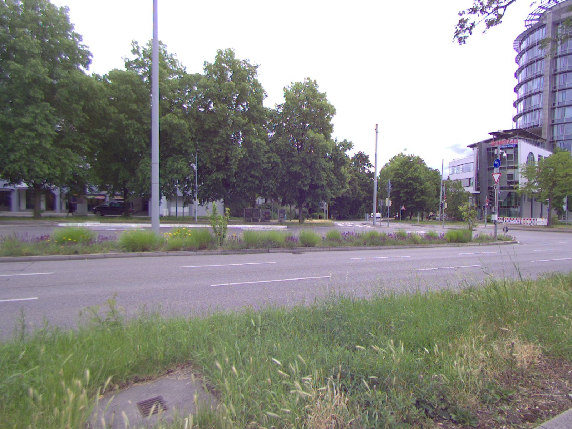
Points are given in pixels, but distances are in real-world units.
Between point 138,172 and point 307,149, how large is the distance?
1620 centimetres

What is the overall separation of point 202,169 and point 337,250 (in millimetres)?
21746

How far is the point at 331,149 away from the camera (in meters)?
35.3

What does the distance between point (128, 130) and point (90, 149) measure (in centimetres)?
429

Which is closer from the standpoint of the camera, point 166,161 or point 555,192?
point 166,161

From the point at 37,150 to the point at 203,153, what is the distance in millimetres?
11805

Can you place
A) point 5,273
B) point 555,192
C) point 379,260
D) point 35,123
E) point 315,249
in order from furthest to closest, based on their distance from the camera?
point 555,192
point 35,123
point 315,249
point 379,260
point 5,273

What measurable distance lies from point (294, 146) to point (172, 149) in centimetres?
1361

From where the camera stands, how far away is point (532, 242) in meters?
21.4

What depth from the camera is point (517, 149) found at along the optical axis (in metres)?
61.2

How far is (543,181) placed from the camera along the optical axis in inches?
1887

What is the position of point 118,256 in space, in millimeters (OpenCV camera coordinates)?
(-5537, 1338, 11926)

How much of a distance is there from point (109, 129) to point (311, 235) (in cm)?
2035

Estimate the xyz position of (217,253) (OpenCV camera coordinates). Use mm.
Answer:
(-2521, 1390, 13212)

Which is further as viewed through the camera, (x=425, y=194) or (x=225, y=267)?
(x=425, y=194)

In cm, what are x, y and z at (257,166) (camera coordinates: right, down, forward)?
(-254, -415, 3209)

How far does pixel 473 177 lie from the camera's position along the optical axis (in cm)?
6954

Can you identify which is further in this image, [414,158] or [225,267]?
[414,158]

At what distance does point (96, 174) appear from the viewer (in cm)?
2958

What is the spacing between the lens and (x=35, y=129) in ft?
79.0

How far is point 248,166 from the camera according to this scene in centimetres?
3252

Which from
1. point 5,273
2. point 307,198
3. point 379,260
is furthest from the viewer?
point 307,198

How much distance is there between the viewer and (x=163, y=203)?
51.2 meters
